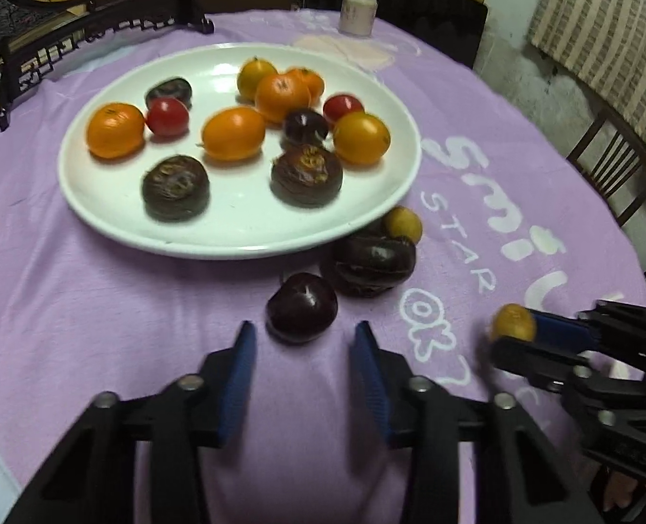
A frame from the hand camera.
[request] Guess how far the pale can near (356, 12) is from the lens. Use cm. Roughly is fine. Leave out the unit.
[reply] 38
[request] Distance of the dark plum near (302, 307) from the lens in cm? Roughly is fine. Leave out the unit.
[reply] 12
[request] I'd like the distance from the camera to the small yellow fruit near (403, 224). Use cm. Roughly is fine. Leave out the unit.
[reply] 15
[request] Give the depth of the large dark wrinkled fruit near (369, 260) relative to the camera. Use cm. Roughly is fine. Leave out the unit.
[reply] 13
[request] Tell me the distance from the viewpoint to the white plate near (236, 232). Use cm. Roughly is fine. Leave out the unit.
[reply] 15
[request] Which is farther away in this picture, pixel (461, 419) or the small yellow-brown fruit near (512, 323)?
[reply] small yellow-brown fruit near (512, 323)
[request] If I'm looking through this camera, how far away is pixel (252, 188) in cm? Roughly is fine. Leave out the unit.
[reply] 17
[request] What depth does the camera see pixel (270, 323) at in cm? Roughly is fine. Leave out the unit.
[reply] 12
